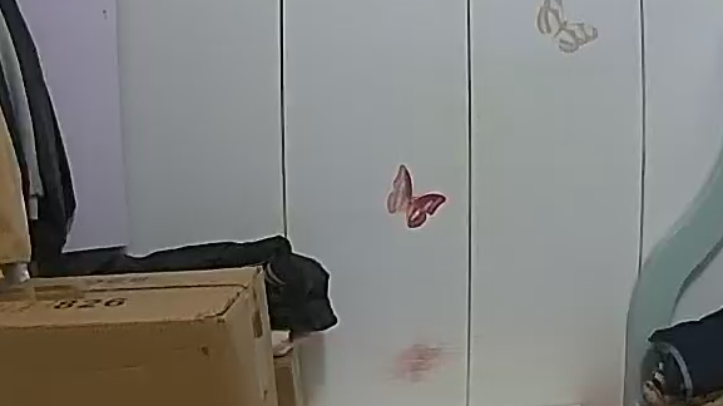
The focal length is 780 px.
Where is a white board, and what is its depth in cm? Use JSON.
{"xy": [376, 97], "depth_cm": 163.5}
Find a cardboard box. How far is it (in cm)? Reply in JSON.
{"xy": [119, 402], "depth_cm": 96.0}
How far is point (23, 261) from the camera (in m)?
1.219
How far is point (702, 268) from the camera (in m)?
1.729
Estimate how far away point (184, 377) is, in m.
0.956
